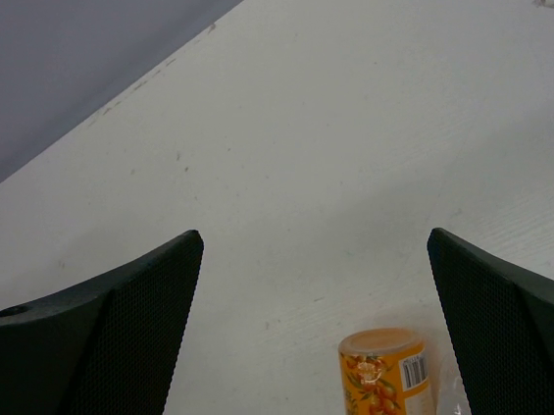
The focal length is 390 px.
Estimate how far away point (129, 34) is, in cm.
57.6
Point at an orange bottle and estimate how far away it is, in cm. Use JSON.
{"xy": [381, 360], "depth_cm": 25.3}
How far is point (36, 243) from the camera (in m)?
0.619
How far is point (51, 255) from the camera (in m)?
0.591
